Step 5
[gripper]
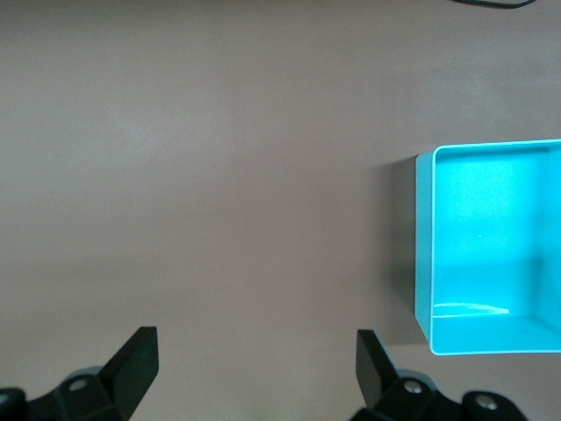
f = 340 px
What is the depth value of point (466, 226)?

Approx. 589 mm

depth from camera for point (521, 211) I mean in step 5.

Approx. 580 mm

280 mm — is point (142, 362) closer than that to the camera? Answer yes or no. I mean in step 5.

Yes

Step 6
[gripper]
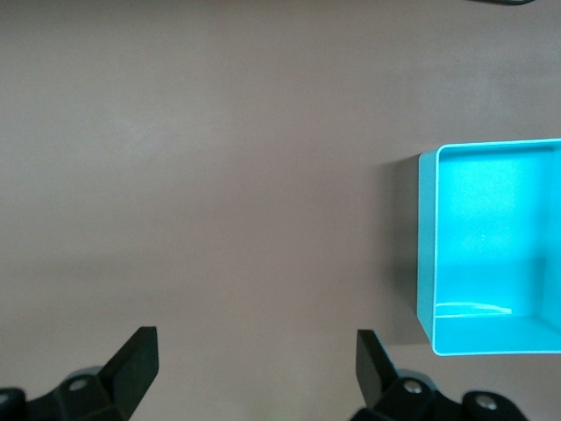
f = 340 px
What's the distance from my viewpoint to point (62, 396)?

Approx. 100 mm

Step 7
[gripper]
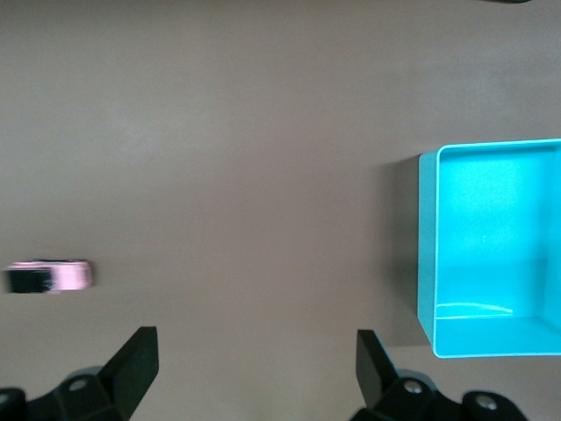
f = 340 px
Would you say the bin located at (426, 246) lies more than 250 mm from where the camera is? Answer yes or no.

Yes

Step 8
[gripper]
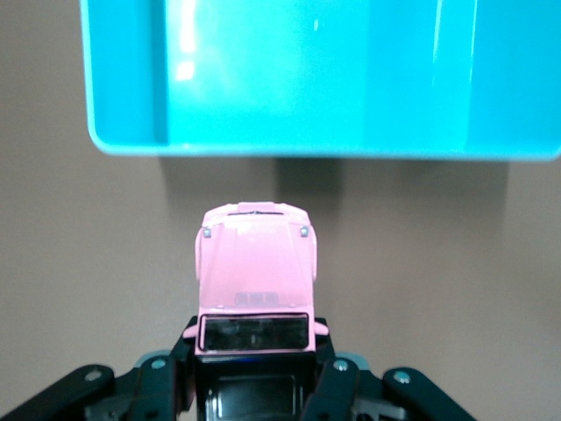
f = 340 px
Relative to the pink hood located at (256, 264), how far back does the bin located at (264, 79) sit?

Approx. 179 mm

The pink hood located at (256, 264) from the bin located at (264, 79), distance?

Approx. 228 mm

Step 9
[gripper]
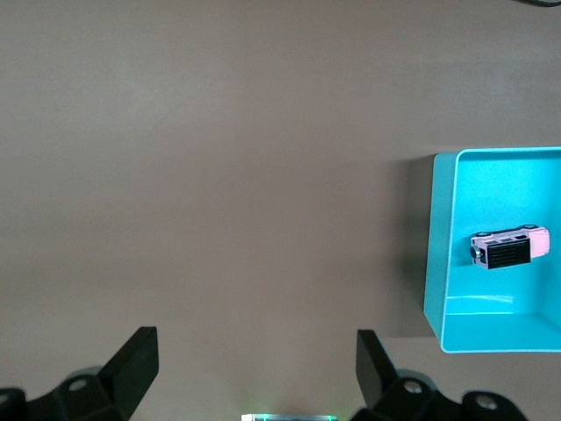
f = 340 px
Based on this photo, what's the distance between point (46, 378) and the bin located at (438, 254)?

Approx. 792 mm

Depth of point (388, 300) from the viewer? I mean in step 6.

Approx. 611 mm

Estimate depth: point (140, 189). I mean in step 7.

Approx. 597 mm

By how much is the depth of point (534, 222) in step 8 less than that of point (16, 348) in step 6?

321 mm

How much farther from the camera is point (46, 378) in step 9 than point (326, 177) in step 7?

102 mm

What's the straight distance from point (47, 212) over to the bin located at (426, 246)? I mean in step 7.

Approx. 663 mm

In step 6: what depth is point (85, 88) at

Approx. 582 mm

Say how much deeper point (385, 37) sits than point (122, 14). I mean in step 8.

Approx. 69 mm

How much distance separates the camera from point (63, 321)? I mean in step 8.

Approx. 323 mm

